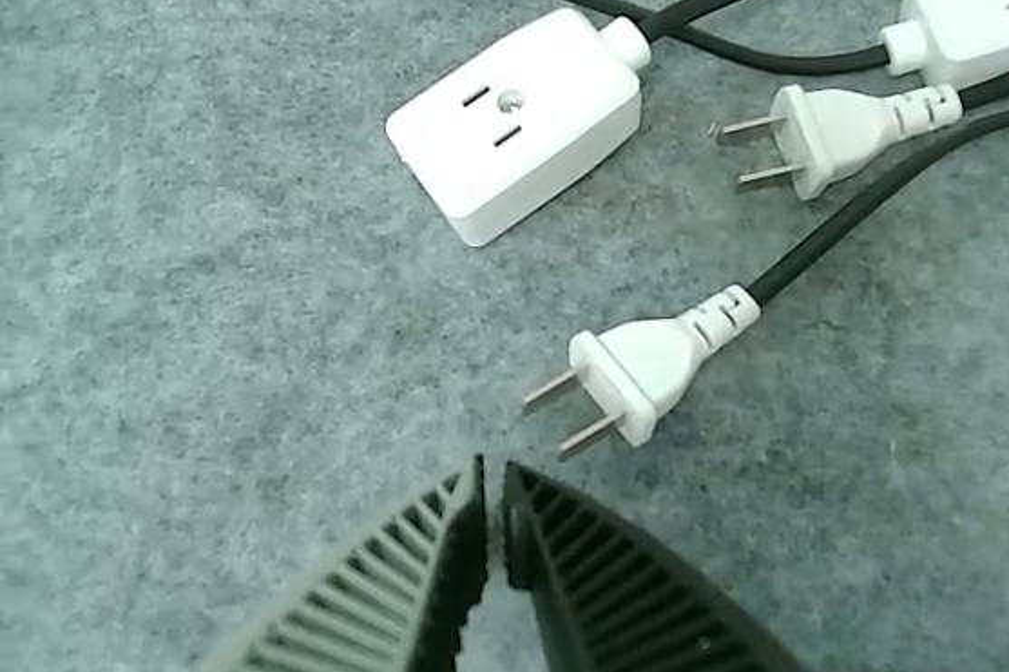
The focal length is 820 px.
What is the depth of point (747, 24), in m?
0.174
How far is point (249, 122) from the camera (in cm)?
16.7
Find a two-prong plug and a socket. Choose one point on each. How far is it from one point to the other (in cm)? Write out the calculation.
Two-prong plug: at (634, 375), depth ≈ 14.2 cm
Socket: at (518, 122), depth ≈ 15.0 cm
Difference in the image plane ≈ 5.0 cm
Depth difference = 15.0 - 14.2 = 0.8 cm
Total distance = √(difference in the image plane² + depth difference²) = √(5.0² + 0.8²) = 5.1 cm
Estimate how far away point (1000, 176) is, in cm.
16.3
